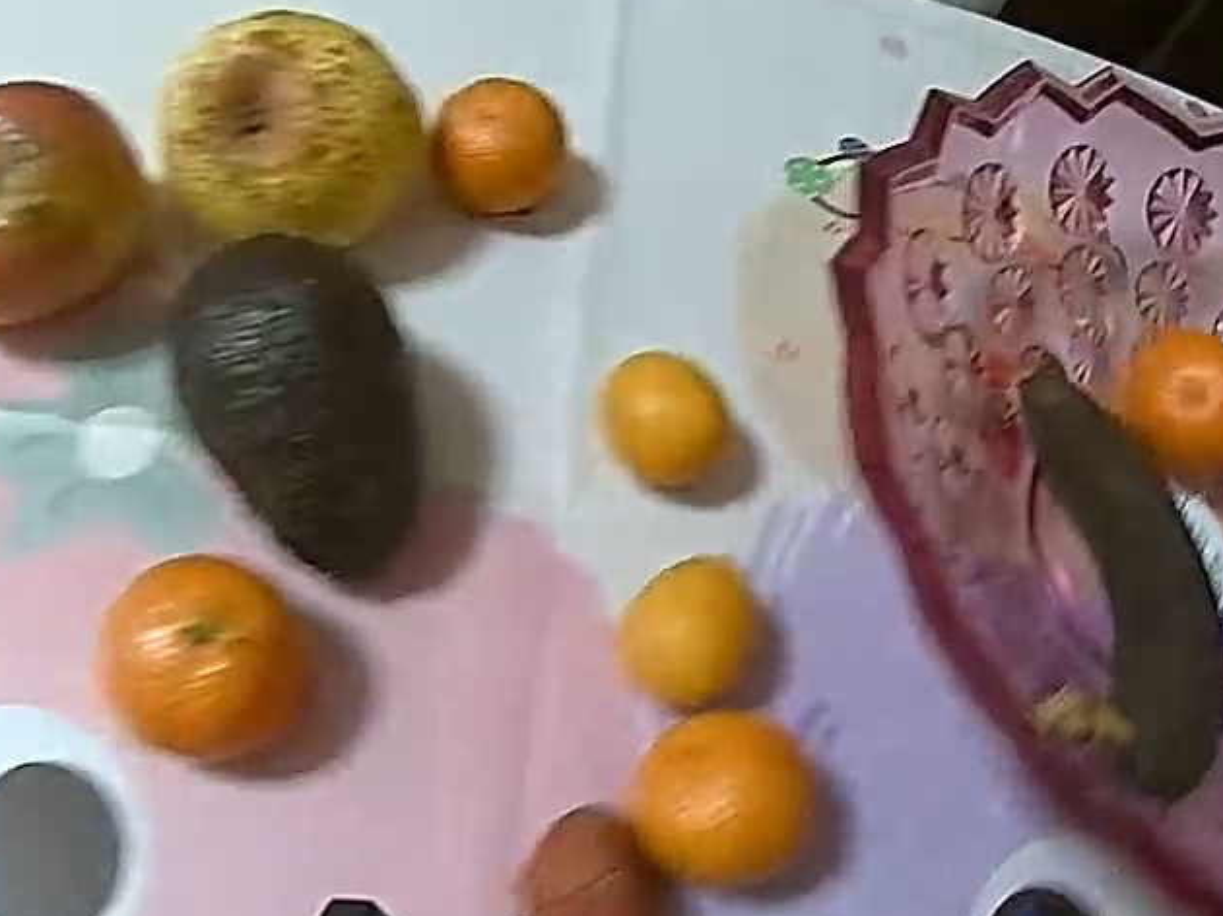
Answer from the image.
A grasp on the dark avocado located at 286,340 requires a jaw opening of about 4.8 centimeters.
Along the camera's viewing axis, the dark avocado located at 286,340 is 24.0 centimeters out.
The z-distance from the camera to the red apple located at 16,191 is 23.6 centimeters.
